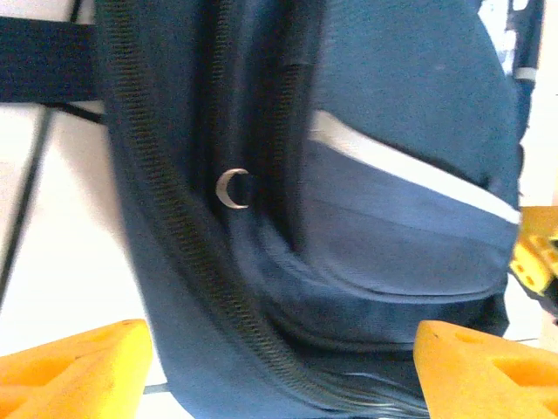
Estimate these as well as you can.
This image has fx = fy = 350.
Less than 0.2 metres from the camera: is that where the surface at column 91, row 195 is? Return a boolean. true
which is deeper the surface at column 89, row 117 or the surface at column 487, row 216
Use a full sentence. Looking at the surface at column 89, row 117 and the surface at column 487, row 216, the one further back is the surface at column 487, row 216.
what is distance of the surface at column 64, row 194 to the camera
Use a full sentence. Looking through the camera, the surface at column 64, row 194 is about 0.119 metres away.
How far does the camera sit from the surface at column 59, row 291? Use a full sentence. The distance between the camera and the surface at column 59, row 291 comes out to 0.118 metres.
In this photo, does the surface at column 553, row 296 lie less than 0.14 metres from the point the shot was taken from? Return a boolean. false
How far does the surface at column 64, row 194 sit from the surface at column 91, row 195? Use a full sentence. The distance from the surface at column 91, row 195 to the surface at column 64, row 194 is 0.008 metres.
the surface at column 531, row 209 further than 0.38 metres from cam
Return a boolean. false
